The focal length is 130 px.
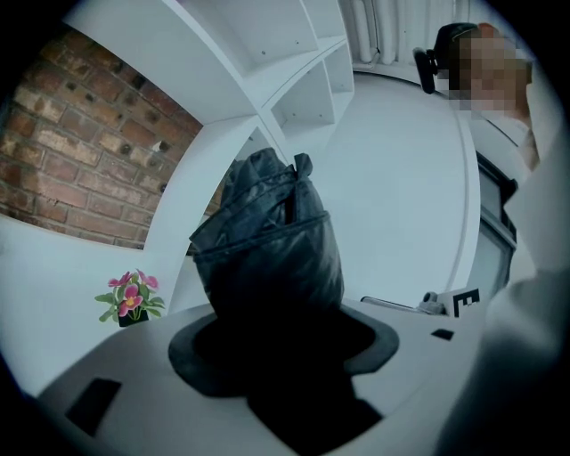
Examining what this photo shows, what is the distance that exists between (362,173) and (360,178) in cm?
3.5

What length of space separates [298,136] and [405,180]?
54.2 cm

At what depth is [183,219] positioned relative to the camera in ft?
0.701

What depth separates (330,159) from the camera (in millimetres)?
664

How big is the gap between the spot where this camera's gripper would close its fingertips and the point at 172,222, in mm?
280

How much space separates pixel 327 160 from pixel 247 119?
574 millimetres

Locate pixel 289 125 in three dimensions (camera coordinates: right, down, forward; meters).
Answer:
(0.019, -0.484, 0.538)

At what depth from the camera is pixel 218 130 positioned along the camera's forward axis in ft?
0.801

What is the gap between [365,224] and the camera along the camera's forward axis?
53.3 centimetres

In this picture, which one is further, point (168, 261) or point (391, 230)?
point (391, 230)

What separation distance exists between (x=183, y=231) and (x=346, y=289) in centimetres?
58.6

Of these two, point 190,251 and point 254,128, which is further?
point 190,251

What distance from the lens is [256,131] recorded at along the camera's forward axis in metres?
0.227

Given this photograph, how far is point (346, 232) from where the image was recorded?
0.558 metres

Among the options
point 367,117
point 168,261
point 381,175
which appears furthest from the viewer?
point 367,117

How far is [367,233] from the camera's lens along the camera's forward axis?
52.2cm

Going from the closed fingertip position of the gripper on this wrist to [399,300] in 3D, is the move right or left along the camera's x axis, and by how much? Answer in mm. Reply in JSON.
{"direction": "right", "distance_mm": 450}

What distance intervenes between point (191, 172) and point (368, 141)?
844 millimetres

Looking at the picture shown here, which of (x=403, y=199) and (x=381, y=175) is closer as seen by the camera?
(x=403, y=199)

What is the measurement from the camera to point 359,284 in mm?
487

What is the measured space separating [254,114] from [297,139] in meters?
0.360

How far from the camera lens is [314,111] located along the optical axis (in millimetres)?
443

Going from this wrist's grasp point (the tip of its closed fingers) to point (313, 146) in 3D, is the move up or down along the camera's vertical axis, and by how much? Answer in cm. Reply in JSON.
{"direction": "up", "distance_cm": 37.2}

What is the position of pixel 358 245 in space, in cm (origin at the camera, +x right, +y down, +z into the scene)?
(30.7, 7.2, 52.6)

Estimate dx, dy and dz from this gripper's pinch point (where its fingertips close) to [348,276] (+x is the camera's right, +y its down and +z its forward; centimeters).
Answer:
(25.3, 14.8, 40.2)

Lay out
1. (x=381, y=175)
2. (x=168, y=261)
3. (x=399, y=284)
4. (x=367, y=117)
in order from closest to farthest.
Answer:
(x=168, y=261), (x=399, y=284), (x=381, y=175), (x=367, y=117)

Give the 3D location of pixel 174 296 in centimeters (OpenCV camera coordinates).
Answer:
(-34.0, 20.7, 31.3)
